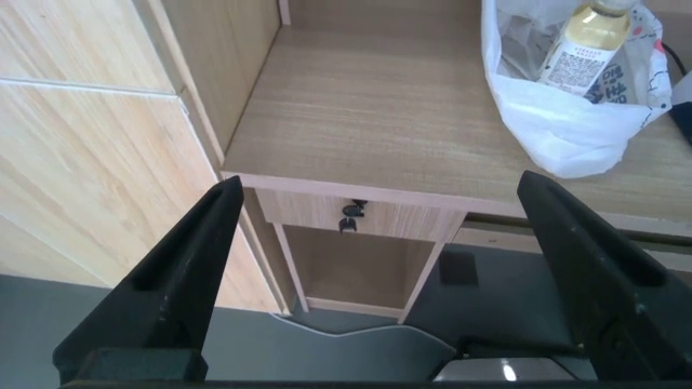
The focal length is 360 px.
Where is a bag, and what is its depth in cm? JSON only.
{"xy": [573, 130], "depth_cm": 39.2}
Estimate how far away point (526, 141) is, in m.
0.409
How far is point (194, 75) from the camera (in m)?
0.339
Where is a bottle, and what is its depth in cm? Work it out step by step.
Pixel: (595, 32)
Edge pixels: (565, 27), (612, 55)
Size in pixels = √((612 − 565)² + (55 − 27)²) = 55 px
Actual size ≈ 5.8 cm
Distance from the camera = focal length × actual size ÷ size in pixels = 360 × 5.8 ÷ 55 = 38.0 cm
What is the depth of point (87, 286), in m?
1.045
